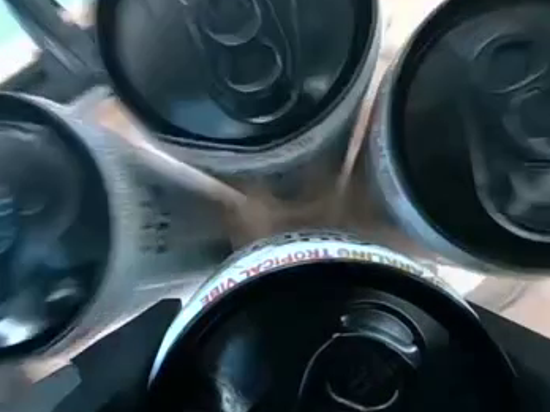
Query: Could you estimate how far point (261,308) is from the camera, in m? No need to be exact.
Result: 0.07 m
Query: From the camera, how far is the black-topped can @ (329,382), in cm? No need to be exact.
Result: 6 cm
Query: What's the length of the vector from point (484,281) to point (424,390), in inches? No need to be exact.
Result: 8 in
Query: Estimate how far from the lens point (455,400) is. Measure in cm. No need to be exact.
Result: 7 cm
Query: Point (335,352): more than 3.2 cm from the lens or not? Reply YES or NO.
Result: YES
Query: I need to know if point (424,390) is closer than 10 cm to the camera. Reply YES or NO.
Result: YES
